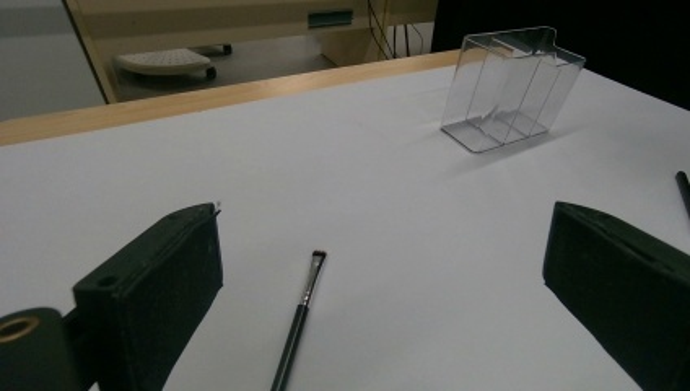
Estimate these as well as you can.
**Tell me the distance from the viewpoint to pixel (x=601, y=360).**
around 20.8 centimetres

**Tell me the distance from the viewpoint to pixel (x=441, y=303).**
around 23.0 centimetres

**Tell me the distance from the viewpoint to pixel (x=293, y=202).**
around 29.4 centimetres

**Tell me the distance from the viewpoint to pixel (x=161, y=175).**
around 30.8 centimetres

**Tell me the distance from the viewpoint to pixel (x=77, y=88).**
around 118.9 centimetres

**Tell me the distance from the viewpoint to pixel (x=625, y=165).**
around 37.2 centimetres

